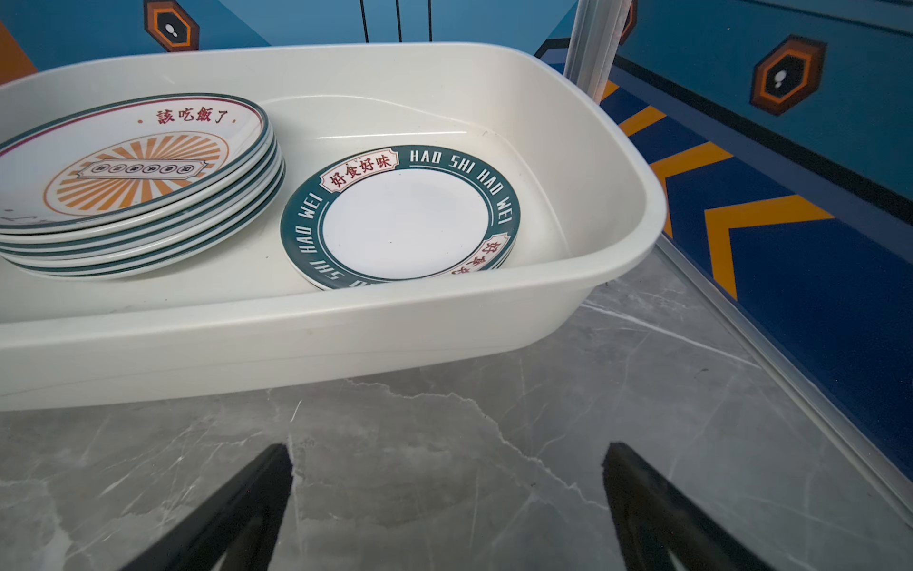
Input: How far should I advance the hand so its fingertips are level with the plastic bin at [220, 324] in mm? A rough figure will do.
Output: 28 mm
Input: Robot, how far forward along the gripper's axis is the top plate at [119, 159] from your fingertips in mm? A rough figure will do.
Output: 227 mm
Input: Is the plastic bin left or right of the robot hand?
Output: Left
Input: The top plate at [119, 159] right of the gripper? Yes or no?
Output: No
